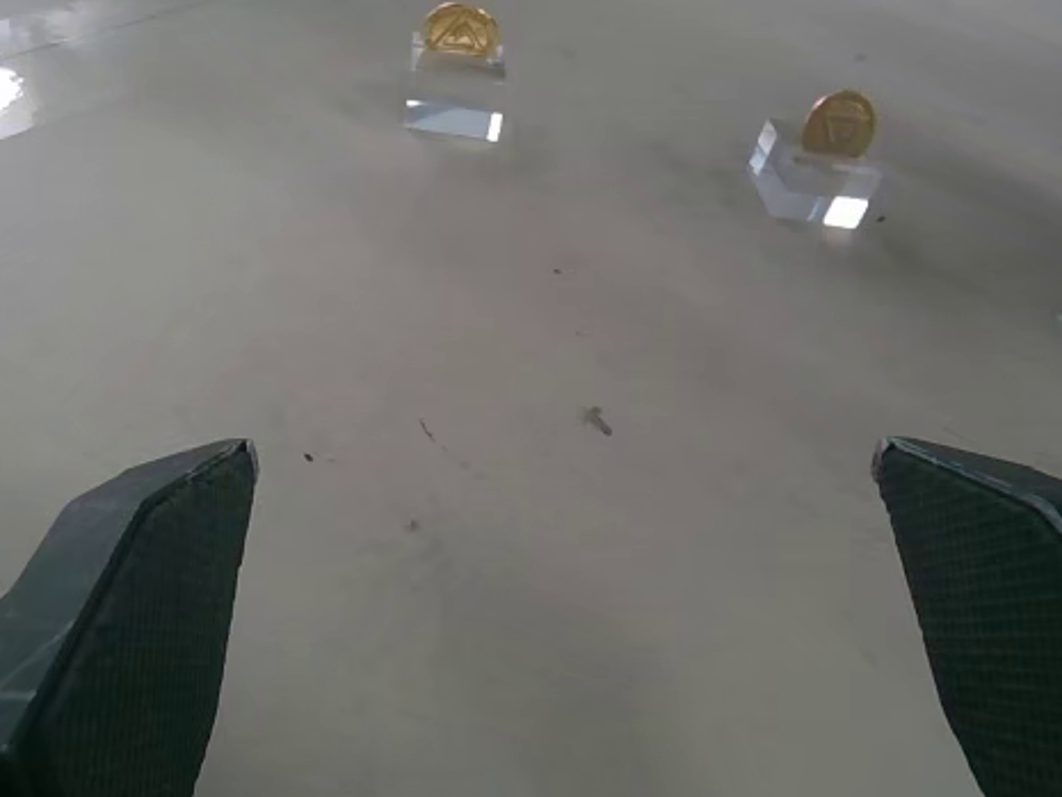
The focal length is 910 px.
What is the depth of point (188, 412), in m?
0.173
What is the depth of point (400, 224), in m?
0.231
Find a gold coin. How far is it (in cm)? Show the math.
Location: (841, 119)
Edges: (806, 119), (876, 126)
Apparent size = √((876 − 806)² + (126 − 119)²) = 70 px
Actual size ≈ 2.1 cm
Distance = focal length × actual size ÷ apparent size = 910 × 2.1 ÷ 70 = 27.3 cm
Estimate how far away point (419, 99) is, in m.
0.273
